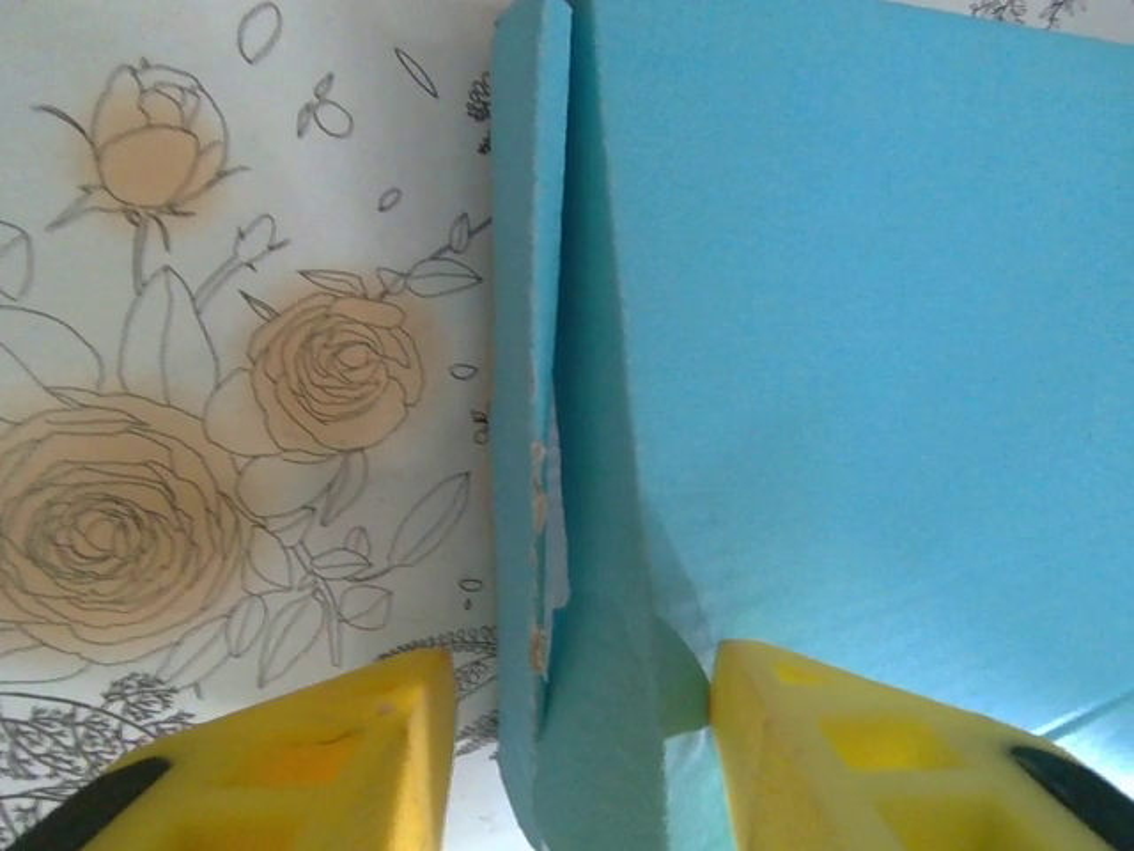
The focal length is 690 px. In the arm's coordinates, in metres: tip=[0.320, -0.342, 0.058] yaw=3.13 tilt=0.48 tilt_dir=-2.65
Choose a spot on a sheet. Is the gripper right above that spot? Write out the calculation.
Sheet: at (245, 222)
Spot straight below the gripper: (526, 606)
Error right in the image ≈ -0.036 m
Error up in the image ≈ 0.063 m
Image right, in the arm's axes = (cos(yaw), sin(yaw)) = (cos(3.13), sin(3.13)) = (-1.000, 0.012)
Image up, in the arm's axes = (-sin(yaw), cos(yaw)) = (-0.012, -1.000)
Move = error right × image right + error up × image up = -0.036 × (-1.000, 0.012) + 0.063 × (-0.012, -1.000) = (0.035, -0.063) m
Target = tip + move = (0.320, -0.342) + (0.035, -0.063) = (0.355, -0.405) m
Distance to move = √(0.035² + (-0.063)²) = 0.072 m
Lined up (within 0.02 m)? 0.072 ≥ 0.02, so no
